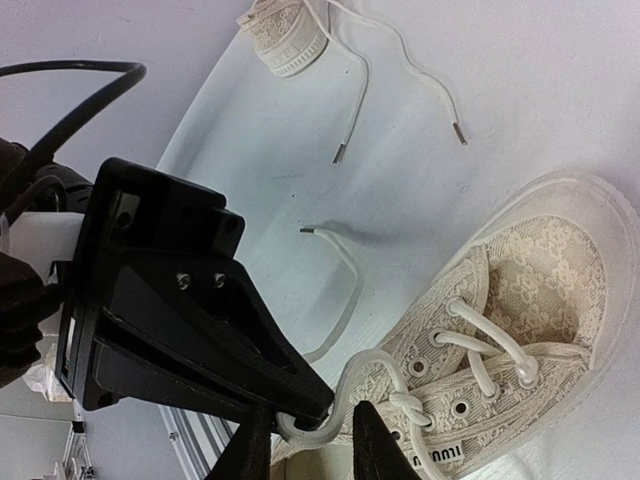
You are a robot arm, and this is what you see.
Q: Please give the three-axis offset from the jaws to the shoe @ (538,295).
A: right: 9.8 cm, up: 0.8 cm, forward: 4.4 cm
Q: Am I, at my fingertips, closer than 10 cm to the knot?
A: yes
Q: Would the tool's pointing direction hit within 3 cm of the eyelet @ (418,365)?
A: no
Q: 2 cm forward along the gripper axis — would that still leave it short of the eyelet @ (418,365)?
A: yes
